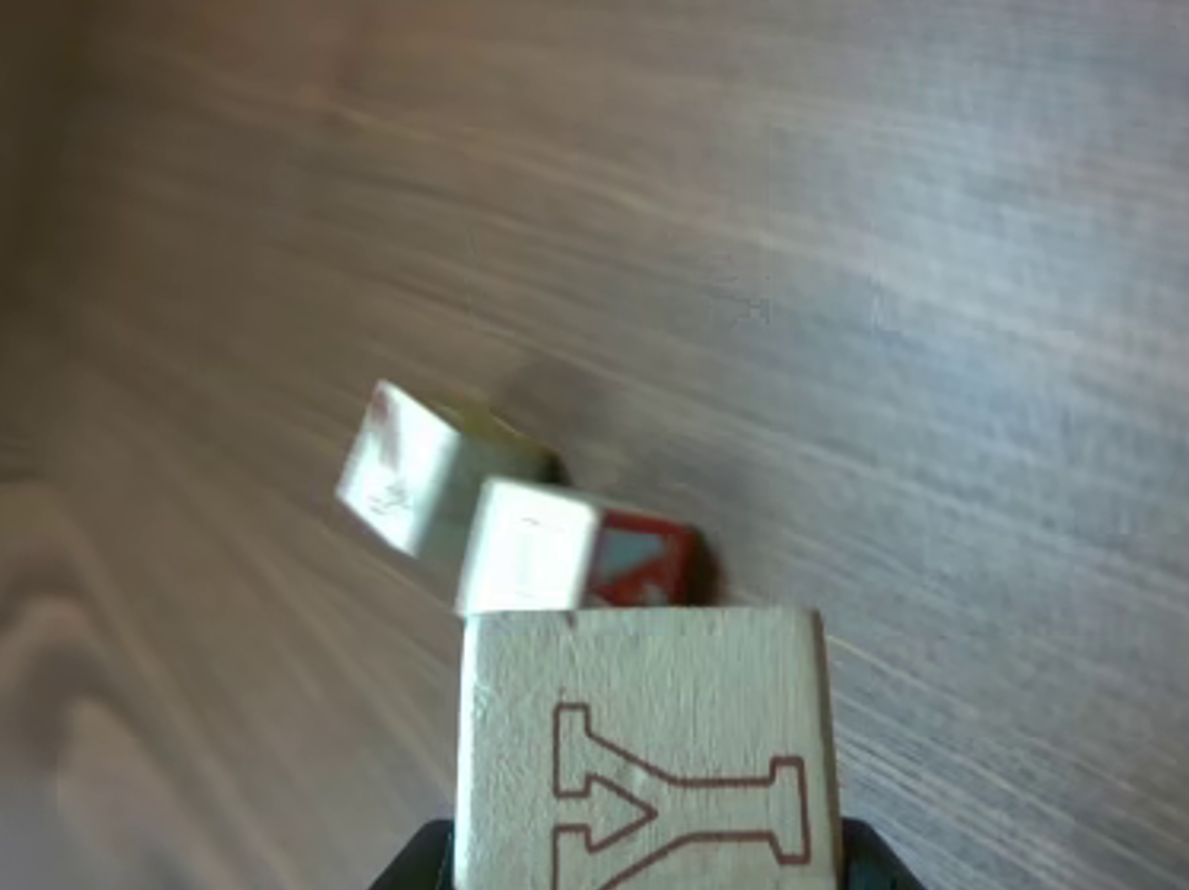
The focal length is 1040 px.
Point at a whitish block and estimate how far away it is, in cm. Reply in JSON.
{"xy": [650, 872], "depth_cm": 8.1}
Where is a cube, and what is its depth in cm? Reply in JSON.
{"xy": [573, 554], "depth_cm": 19.1}
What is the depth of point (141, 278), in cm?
39.8
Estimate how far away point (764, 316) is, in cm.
20.7
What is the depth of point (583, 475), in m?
0.234
